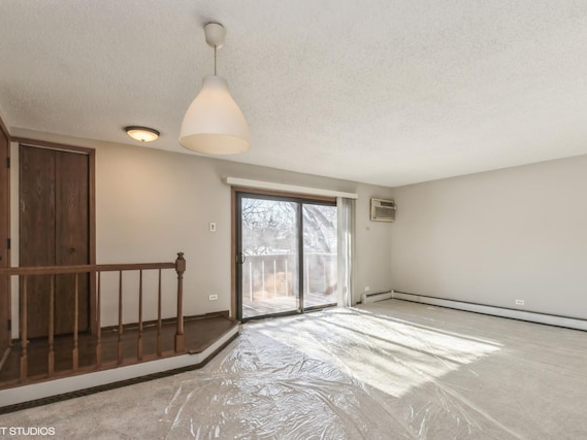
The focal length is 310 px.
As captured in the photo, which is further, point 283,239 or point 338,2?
point 283,239

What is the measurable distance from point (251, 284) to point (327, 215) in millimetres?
1911

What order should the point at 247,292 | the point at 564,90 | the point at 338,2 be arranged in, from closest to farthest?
the point at 338,2
the point at 564,90
the point at 247,292

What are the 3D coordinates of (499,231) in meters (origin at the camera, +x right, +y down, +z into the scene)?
(3.33, 0.18, 4.88)

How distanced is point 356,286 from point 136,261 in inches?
150

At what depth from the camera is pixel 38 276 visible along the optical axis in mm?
3350

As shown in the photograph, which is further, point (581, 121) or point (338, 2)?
point (581, 121)

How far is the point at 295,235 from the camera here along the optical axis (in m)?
5.17

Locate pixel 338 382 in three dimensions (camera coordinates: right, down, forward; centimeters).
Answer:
(39, 141, 265)

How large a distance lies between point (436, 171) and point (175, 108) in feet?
13.7

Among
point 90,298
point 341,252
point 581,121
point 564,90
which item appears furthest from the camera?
point 341,252

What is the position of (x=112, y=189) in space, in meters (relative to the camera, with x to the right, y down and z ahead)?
(-2.16, -0.37, 3.73)

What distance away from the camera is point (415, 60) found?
1989mm

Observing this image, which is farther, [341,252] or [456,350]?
[341,252]

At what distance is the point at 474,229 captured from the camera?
521cm

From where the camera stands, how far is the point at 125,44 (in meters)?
1.88

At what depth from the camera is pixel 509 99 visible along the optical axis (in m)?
2.51

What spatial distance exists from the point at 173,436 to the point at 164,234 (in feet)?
8.31

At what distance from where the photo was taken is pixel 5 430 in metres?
2.07

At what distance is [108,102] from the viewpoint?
2671 mm

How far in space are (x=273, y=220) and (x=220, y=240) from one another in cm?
96

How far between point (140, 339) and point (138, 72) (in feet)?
7.26

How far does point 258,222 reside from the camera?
4.82 m
